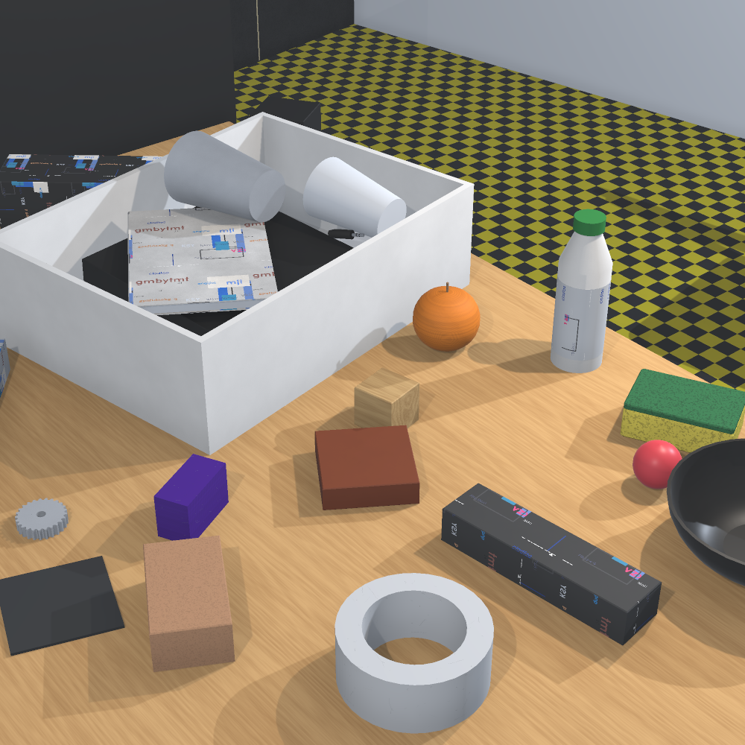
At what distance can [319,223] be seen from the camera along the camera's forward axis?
160.9 cm

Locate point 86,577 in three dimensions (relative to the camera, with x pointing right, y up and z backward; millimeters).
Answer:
(-229, -164, -1109)

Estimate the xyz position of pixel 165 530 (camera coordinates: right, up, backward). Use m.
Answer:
(-0.172, -0.131, -1.149)

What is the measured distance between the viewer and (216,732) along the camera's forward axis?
0.978 metres

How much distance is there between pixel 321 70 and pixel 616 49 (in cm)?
95.4

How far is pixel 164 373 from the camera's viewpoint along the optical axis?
4.066 feet

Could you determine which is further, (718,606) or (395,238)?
(395,238)

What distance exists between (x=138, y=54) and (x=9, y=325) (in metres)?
0.508

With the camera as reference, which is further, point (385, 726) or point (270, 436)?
point (270, 436)

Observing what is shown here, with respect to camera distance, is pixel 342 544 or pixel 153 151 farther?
pixel 153 151

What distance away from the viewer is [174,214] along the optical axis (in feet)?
4.741

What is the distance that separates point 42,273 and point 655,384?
57.9 centimetres

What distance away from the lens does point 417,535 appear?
1.157 metres

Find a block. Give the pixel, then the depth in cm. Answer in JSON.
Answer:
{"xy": [191, 498], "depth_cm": 113.0}

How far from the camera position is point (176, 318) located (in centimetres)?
131.6

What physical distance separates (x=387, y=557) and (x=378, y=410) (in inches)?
6.75

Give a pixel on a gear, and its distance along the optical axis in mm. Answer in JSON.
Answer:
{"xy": [42, 518], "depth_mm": 1158}

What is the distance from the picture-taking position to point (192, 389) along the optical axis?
122.2cm

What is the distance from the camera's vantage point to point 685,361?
3.062 metres
